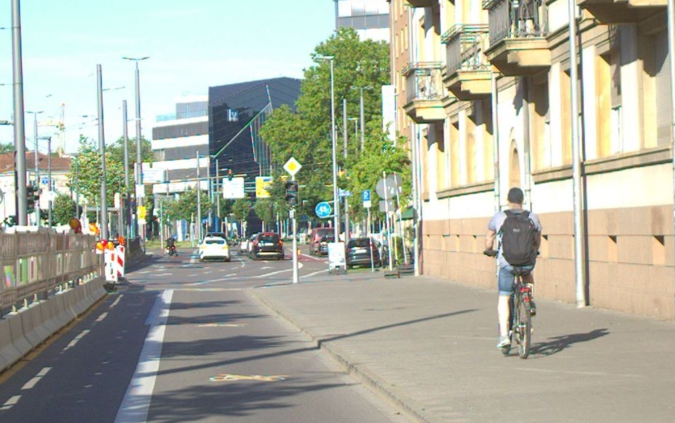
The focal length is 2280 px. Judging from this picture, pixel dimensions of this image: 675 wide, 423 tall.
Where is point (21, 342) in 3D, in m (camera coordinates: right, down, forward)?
(-3.58, 1.48, 25.68)

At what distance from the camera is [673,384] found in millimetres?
18834

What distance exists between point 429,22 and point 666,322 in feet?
126

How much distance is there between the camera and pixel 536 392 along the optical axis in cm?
1891

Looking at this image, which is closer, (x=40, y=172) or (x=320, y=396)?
(x=320, y=396)

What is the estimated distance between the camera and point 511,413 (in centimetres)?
1700

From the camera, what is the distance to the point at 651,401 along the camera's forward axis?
1738 centimetres

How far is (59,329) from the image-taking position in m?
31.2

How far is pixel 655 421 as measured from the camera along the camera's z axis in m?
15.6

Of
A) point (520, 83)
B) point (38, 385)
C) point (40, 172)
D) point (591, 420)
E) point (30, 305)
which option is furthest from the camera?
point (40, 172)

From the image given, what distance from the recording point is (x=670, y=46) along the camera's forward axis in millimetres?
32785

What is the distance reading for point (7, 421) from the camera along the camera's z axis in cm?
1732

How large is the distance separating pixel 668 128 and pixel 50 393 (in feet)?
48.1

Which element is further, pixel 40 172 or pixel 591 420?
pixel 40 172

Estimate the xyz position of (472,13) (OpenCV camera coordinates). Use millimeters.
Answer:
(3452, -5038, 58790)

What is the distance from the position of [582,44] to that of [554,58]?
1419mm

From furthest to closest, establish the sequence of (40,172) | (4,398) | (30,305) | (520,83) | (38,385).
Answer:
(40,172)
(520,83)
(30,305)
(38,385)
(4,398)

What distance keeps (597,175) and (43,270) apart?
10645 millimetres

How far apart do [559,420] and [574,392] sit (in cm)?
252

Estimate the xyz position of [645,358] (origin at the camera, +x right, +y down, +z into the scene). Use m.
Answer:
(3.05, 1.44, 22.70)

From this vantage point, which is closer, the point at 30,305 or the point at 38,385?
the point at 38,385

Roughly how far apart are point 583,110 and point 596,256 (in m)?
3.82

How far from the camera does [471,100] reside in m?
58.1
